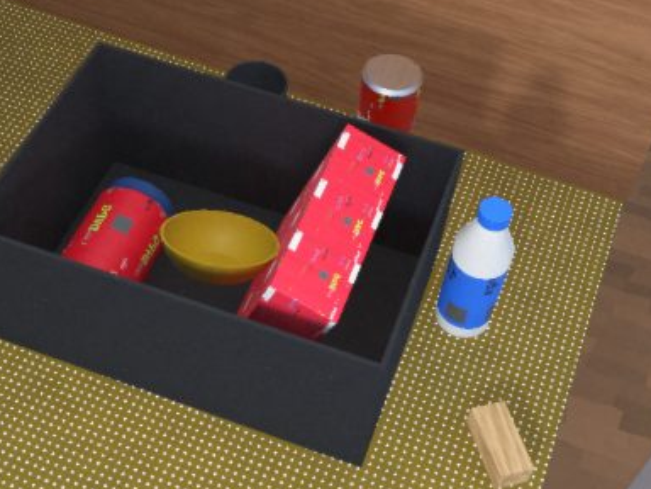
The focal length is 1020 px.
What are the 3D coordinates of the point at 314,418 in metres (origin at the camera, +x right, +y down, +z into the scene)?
(-0.010, 0.153, 0.900)

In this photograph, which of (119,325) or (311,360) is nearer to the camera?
(311,360)

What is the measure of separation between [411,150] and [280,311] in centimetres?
23.0

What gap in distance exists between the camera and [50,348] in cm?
97.3

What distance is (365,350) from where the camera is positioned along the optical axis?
101.6 cm

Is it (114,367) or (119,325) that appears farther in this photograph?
(114,367)

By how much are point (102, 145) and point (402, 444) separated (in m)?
0.45

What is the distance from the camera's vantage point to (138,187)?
3.351 feet

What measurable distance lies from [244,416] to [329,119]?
294 mm

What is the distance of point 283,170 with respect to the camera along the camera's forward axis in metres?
1.06

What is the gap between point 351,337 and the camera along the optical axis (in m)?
1.02

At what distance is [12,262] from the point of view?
877mm

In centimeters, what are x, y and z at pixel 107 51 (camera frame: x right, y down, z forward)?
(-21.8, -19.2, 102.1)

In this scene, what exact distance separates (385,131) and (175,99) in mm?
223

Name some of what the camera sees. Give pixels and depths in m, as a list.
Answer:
- block (499, 445): 0.935 m
- box (324, 238): 0.873 m
- bottle (477, 270): 0.955 m
- bowl (219, 247): 0.968 m

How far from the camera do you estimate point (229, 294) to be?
1.04 meters

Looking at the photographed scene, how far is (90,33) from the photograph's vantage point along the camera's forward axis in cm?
128.4

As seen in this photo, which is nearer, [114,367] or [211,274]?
[211,274]
